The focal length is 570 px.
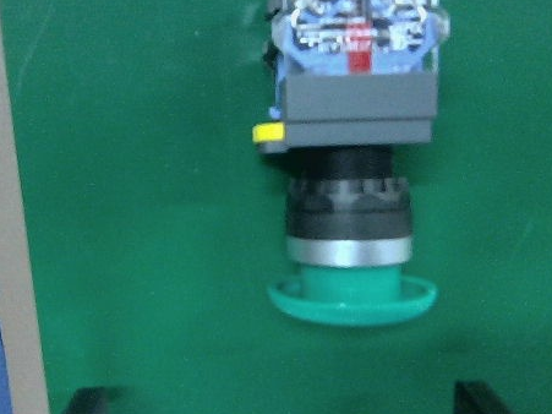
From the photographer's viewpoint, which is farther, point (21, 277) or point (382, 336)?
point (21, 277)

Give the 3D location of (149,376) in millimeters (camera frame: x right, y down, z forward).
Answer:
(-33, 45, 149)

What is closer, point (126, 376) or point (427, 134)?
point (427, 134)

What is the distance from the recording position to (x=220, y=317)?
0.149m

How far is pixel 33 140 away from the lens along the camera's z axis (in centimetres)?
13.7

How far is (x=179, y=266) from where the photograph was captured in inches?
5.75

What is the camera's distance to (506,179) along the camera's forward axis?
0.151m

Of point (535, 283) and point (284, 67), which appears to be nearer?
point (284, 67)

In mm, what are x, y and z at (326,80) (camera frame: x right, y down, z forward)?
(11, -27, 123)

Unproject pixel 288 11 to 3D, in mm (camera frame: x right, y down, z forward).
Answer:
(3, -43, 126)

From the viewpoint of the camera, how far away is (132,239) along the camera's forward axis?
5.66 inches

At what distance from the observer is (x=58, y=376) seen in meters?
0.146

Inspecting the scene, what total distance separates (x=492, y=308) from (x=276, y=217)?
6.3 cm

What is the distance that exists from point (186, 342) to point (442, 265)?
7.0cm

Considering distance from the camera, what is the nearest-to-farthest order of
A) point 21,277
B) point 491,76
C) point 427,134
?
point 427,134 → point 491,76 → point 21,277

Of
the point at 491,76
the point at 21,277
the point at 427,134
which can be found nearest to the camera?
the point at 427,134

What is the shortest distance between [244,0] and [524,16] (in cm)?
7.0

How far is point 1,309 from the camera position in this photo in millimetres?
213

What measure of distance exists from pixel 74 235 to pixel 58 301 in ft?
0.058

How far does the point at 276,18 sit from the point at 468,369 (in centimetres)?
10.5

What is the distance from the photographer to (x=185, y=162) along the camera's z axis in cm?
14.3

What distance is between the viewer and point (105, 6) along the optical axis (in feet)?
0.443

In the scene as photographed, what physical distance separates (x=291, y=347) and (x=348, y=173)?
5.3 centimetres
